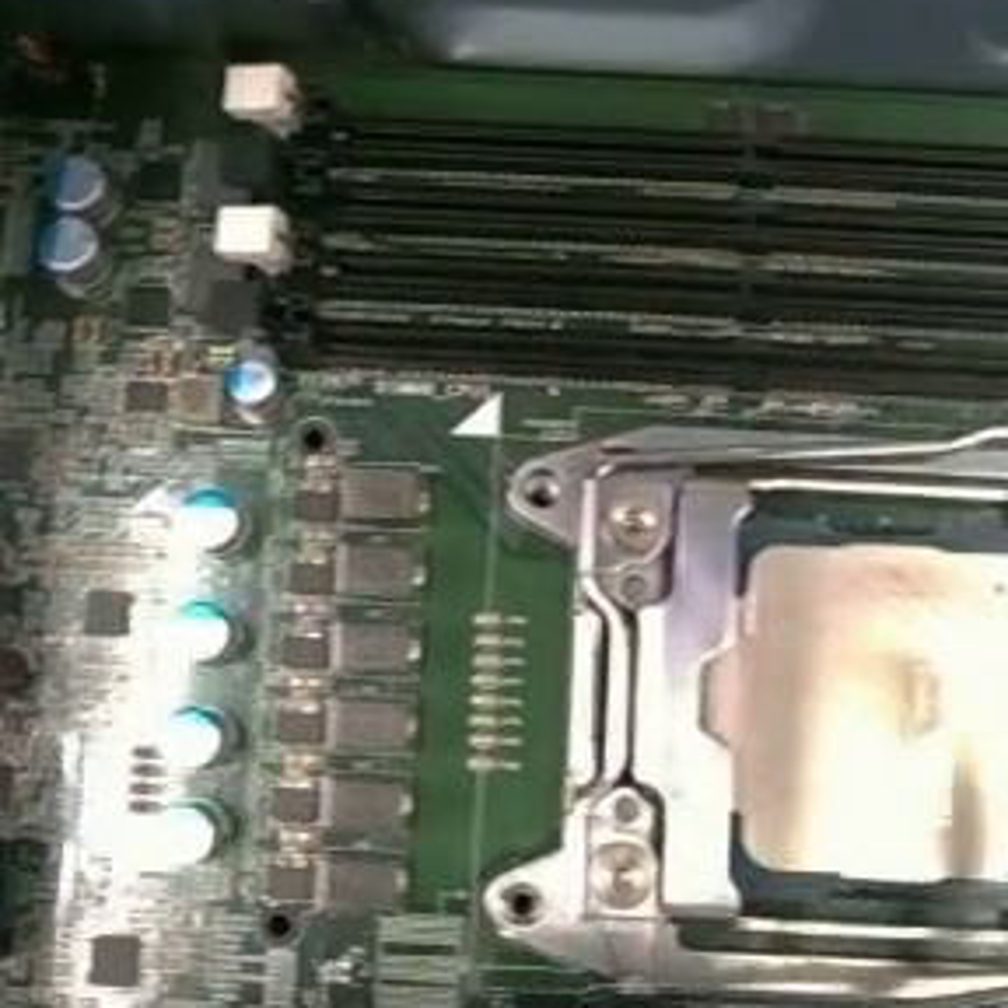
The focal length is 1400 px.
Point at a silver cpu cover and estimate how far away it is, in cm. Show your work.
Position in the image: (880, 673)
Opposite edges: (869, 447), (873, 997)
Apparent size = √((873 - 869)² + (997 - 447)²) = 550 px
Physical size ≈ 7.3 cm
Distance from the camera = focal length × physical size / apparent size = 1400 × 7.3 / 550 = 18.6 cm
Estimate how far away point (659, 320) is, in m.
0.197
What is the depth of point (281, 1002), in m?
0.183
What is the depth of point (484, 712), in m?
0.188
